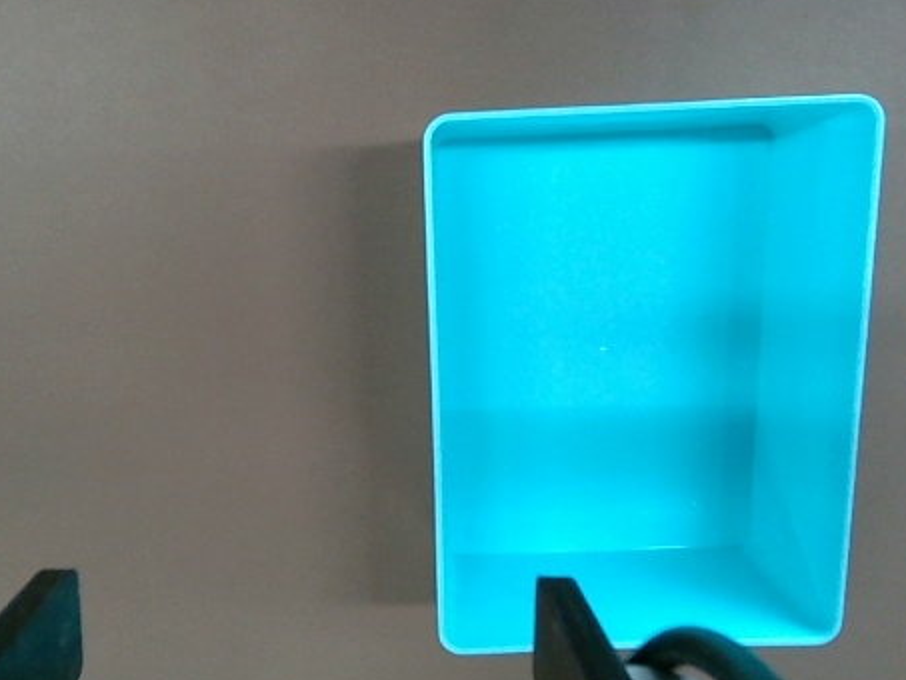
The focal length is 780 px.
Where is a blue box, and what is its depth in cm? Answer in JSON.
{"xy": [651, 271], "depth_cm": 51.6}
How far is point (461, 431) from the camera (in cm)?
54.1
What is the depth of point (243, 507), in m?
0.559
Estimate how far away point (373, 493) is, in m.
0.555
